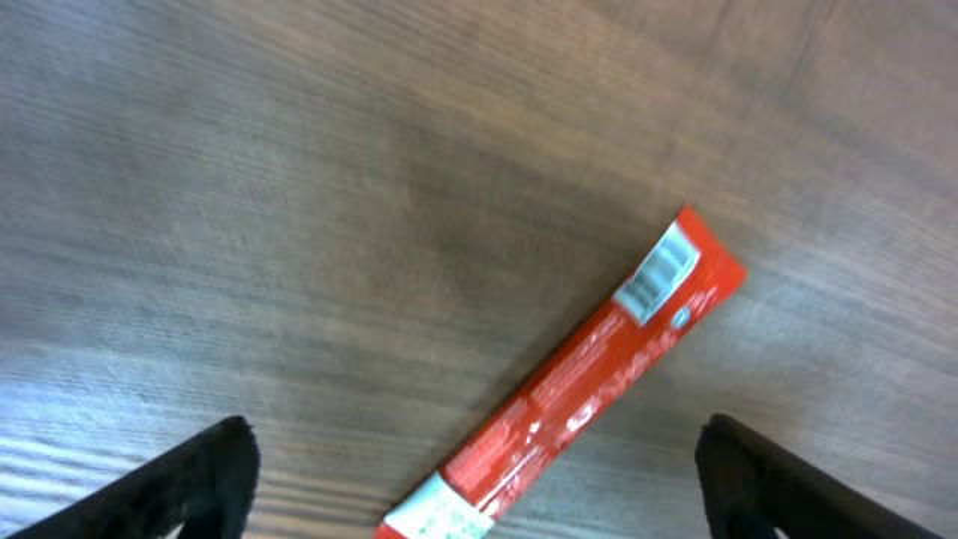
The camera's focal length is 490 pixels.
Sideways move to line up with the barcode strip, please. A rough figure will do. Tell me briefly.
6 centimeters to the right, roughly.

How far forward must the end effector still travel before its fingertips draw even with the barcode strip? A rough figure will do. Tell me briefly.
About 8 centimeters.

